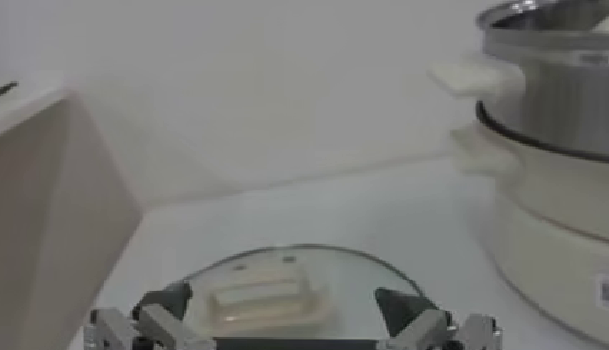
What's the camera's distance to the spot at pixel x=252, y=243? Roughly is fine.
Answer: Roughly 558 mm.
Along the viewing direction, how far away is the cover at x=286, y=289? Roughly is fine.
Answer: Approximately 394 mm.
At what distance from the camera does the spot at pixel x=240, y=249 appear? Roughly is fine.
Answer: The camera is 549 mm from the spot at pixel x=240, y=249.
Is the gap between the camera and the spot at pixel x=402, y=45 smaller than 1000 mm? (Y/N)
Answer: Y.
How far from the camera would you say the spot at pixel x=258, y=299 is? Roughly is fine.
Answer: About 392 mm from the camera.
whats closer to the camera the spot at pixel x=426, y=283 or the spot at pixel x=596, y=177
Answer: The spot at pixel x=596, y=177 is closer.
